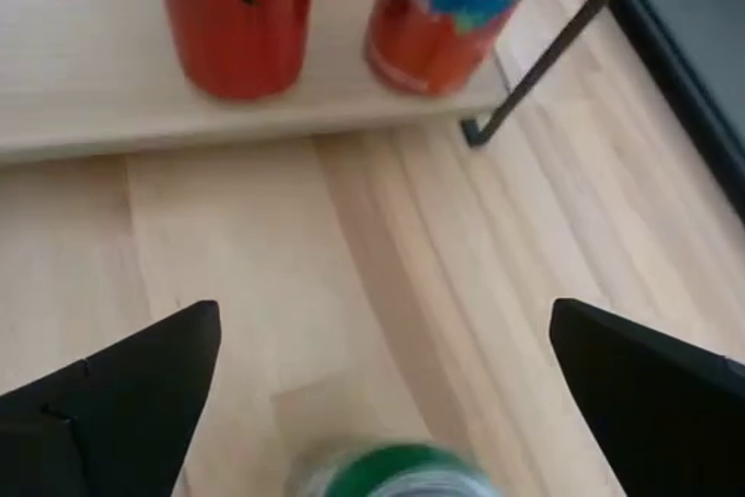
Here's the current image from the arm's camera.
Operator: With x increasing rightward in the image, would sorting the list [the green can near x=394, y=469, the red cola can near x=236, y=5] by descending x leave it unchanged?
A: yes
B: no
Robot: A
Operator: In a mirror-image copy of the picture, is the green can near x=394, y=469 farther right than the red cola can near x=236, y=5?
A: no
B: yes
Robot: A
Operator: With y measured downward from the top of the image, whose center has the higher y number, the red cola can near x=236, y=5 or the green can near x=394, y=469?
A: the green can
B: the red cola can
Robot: A
